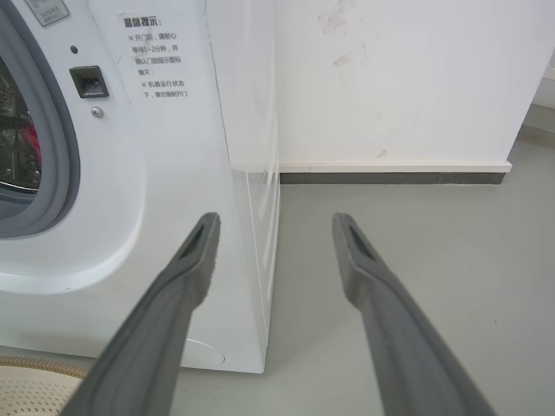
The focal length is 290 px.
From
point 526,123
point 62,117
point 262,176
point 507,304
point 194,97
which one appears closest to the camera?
point 194,97

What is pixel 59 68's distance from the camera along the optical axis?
19.5 cm

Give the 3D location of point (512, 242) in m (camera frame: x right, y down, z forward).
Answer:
(0.572, 0.085, 0.692)

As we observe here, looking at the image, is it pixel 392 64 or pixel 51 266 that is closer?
pixel 51 266

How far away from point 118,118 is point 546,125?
142.5 cm

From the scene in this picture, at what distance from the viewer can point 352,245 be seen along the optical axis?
9.4 centimetres

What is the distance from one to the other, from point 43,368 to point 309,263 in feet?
1.660

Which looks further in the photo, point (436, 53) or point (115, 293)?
point (436, 53)

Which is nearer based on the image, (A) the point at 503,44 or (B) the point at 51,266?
(B) the point at 51,266

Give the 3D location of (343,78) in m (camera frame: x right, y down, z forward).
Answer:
(0.167, -0.328, 0.721)

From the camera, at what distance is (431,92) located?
2.365 ft

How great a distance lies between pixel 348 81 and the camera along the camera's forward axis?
0.724 metres

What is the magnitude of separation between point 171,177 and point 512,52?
834 millimetres

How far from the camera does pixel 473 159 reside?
82.3 centimetres

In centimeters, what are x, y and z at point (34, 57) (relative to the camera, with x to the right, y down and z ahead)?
(-17.5, -10.9, 19.3)

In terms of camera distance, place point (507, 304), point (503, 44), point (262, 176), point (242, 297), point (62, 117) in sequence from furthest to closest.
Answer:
1. point (503, 44)
2. point (507, 304)
3. point (262, 176)
4. point (242, 297)
5. point (62, 117)

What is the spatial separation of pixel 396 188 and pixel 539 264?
1.266 feet

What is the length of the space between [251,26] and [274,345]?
50.5 centimetres

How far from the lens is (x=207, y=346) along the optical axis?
0.409 meters

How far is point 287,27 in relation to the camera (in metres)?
0.658

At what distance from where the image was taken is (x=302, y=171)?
889mm

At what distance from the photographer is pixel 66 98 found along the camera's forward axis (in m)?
0.210

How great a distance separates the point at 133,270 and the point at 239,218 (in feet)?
0.469
